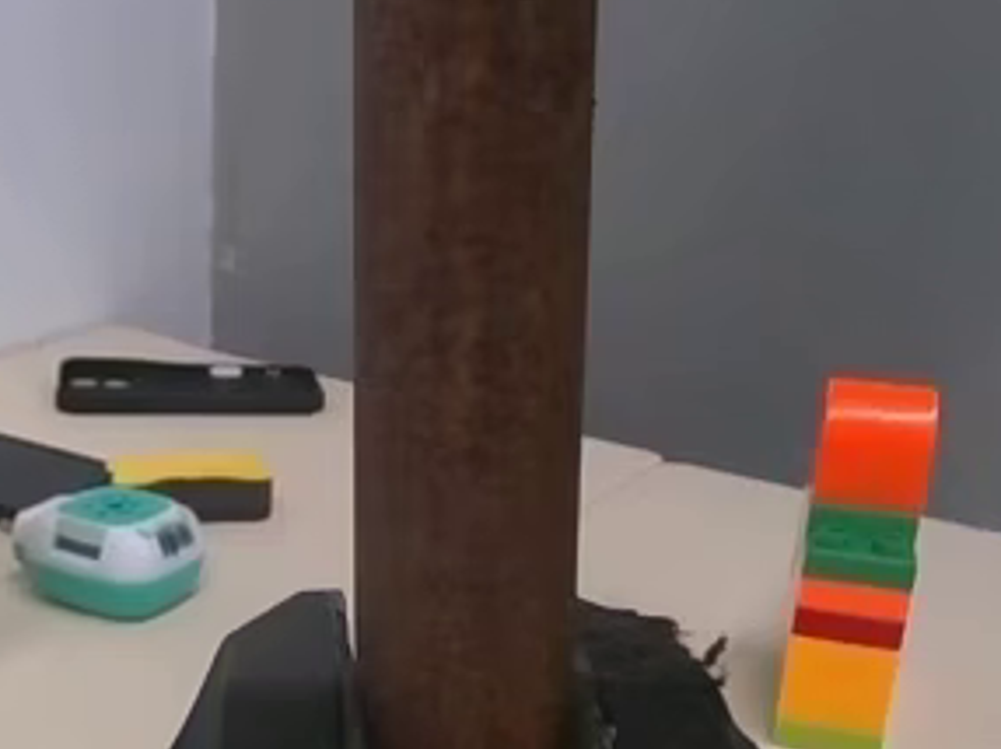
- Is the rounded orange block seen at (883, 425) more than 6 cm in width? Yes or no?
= No.
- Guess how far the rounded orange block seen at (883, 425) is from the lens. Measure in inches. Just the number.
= 15.4
